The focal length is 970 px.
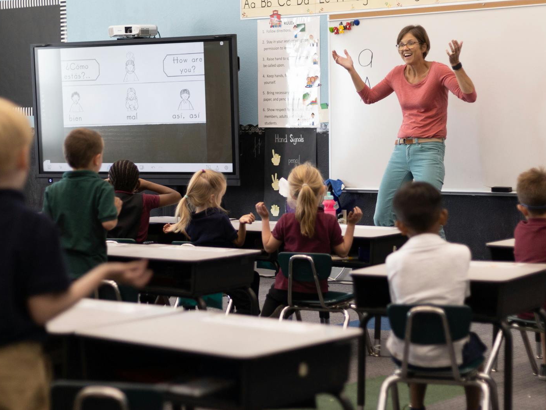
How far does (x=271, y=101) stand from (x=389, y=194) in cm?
184

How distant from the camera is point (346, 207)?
7.53 metres

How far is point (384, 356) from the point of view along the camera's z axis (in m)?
5.39

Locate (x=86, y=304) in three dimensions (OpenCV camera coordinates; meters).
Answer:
(-0.59, 0.32, 3.08)

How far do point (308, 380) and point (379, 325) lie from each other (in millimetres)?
2979

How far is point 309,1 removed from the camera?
312 inches

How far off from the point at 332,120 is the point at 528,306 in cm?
427

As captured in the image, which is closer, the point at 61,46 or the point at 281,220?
the point at 281,220

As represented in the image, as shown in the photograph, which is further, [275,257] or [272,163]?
[272,163]

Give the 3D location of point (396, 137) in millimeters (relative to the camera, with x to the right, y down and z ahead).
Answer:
(953, -521, 7498)

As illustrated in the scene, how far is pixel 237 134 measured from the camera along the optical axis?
8.03 meters

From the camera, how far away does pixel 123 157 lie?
28.4 ft

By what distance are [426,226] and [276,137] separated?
4.75 m

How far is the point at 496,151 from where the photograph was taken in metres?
7.11

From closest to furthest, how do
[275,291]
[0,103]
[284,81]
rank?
1. [0,103]
2. [275,291]
3. [284,81]

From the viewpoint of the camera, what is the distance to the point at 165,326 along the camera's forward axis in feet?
8.65

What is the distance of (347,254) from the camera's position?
5024mm

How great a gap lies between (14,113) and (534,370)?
3.44 metres

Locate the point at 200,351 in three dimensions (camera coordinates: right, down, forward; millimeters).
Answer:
(-170, 345, 2285)

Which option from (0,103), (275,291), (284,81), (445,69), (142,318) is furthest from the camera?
(284,81)

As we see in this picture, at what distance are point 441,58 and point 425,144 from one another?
87cm

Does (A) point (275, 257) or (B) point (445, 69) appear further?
(B) point (445, 69)

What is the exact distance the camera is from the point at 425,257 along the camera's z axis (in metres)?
3.49
